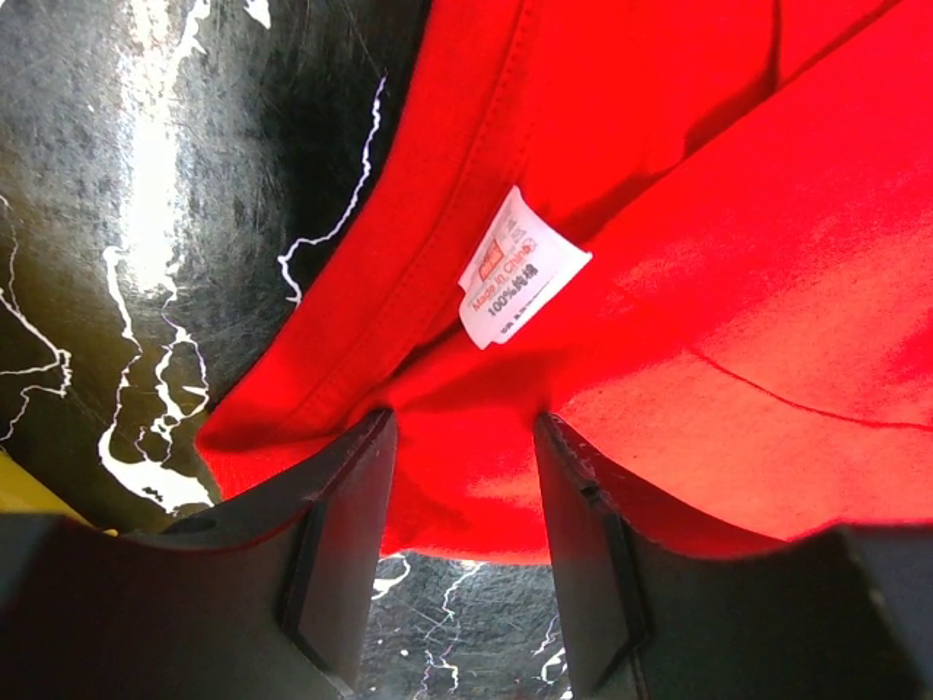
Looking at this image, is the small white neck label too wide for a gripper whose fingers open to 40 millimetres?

no

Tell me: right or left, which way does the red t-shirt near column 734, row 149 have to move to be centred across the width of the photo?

left

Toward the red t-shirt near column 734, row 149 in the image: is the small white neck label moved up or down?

up

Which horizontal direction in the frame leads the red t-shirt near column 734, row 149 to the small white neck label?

left

